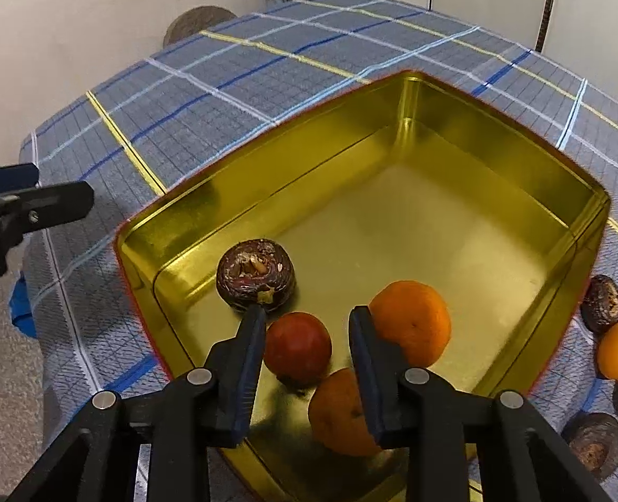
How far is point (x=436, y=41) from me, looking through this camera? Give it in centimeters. 35.5cm.
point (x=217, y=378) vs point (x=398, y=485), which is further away Point (x=398, y=485).
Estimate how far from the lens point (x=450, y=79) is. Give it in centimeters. 29.1cm.
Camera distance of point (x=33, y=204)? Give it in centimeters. 9.5cm.
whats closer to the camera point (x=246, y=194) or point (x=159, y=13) Point (x=246, y=194).
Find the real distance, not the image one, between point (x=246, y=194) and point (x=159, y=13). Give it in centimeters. 160.2cm.
